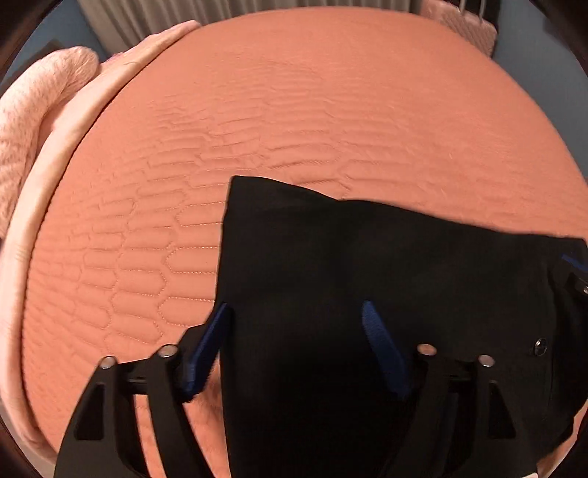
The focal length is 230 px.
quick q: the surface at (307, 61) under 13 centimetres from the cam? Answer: No
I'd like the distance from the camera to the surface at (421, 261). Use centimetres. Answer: 14.5
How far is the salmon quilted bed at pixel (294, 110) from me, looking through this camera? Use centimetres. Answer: 21.8
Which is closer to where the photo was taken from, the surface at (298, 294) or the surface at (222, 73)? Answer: surface at (298, 294)
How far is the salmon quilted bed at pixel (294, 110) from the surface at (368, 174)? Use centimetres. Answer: 11.7
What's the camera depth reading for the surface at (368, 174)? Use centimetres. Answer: 17.5
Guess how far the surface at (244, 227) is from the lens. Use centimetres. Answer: 16.6
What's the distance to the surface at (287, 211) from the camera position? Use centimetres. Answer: 16.6
